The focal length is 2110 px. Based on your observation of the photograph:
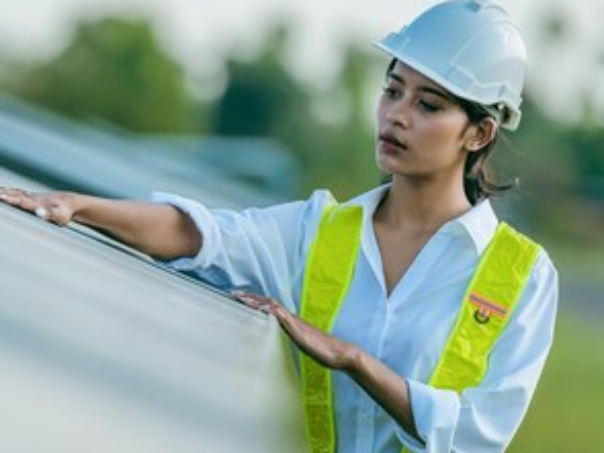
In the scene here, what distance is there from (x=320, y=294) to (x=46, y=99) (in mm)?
75631

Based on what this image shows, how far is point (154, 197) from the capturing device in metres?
3.61

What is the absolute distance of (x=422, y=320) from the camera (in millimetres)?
3357

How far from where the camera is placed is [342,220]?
3476 millimetres

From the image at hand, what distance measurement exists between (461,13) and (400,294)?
0.48 meters

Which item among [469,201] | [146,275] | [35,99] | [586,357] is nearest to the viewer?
[146,275]

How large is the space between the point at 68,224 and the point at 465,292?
2.23 feet

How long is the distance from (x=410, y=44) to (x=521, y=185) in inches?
17.2

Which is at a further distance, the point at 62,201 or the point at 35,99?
the point at 35,99

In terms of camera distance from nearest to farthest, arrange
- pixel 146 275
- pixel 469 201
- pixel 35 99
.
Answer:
1. pixel 146 275
2. pixel 469 201
3. pixel 35 99

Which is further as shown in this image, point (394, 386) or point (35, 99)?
point (35, 99)

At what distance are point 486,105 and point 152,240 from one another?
0.59m

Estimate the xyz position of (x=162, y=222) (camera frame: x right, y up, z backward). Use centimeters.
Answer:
(-23, 1, -348)

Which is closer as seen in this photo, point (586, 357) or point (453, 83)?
point (453, 83)

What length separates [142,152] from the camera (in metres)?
18.4

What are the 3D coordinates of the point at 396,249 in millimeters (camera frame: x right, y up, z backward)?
(153, -37, -3460)

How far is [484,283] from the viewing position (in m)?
3.32

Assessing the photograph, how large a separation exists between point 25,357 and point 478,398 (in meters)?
1.63

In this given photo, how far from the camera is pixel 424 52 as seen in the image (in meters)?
3.44

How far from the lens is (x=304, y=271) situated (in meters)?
3.49

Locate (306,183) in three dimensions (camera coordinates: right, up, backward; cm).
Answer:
(14, 146, -7205)

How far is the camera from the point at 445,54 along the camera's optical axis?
3.44 meters

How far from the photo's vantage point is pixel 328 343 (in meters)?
3.17
